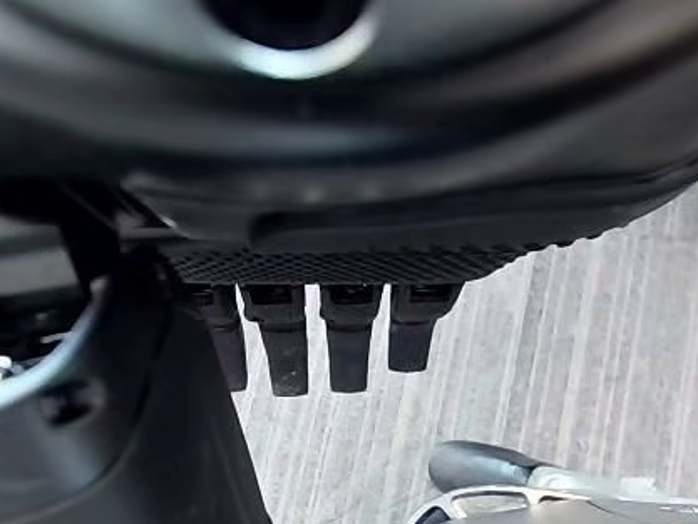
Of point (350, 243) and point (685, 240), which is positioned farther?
point (685, 240)

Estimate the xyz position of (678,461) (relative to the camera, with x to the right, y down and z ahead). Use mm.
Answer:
(376, 228, 566)

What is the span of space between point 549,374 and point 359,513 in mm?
288

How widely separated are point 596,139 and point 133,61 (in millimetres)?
52

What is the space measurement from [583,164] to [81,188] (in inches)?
2.40

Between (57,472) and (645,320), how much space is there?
26.62 inches

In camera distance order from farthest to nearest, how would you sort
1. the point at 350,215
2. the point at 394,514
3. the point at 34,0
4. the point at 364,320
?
1. the point at 394,514
2. the point at 364,320
3. the point at 350,215
4. the point at 34,0

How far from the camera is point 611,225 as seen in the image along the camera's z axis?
7.8cm

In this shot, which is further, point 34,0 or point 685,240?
point 685,240

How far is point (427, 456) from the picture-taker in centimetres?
59.9

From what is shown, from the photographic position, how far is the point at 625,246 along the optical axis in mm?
630

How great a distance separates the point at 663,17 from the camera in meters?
0.056

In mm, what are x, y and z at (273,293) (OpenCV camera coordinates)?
(-18, 8, 123)

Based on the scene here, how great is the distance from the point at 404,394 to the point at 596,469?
237mm

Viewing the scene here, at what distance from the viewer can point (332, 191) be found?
63 mm

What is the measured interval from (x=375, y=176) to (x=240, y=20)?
0.021 metres

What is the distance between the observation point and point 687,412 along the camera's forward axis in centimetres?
57.7

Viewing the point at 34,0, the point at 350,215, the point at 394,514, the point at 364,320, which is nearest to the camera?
the point at 34,0

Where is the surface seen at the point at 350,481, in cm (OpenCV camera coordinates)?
(0.2, 27.5, 60.4)

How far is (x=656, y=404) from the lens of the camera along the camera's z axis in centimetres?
58.3

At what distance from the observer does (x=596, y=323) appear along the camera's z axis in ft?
2.009

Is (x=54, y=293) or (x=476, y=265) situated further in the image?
(x=476, y=265)

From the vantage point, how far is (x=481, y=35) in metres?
0.055
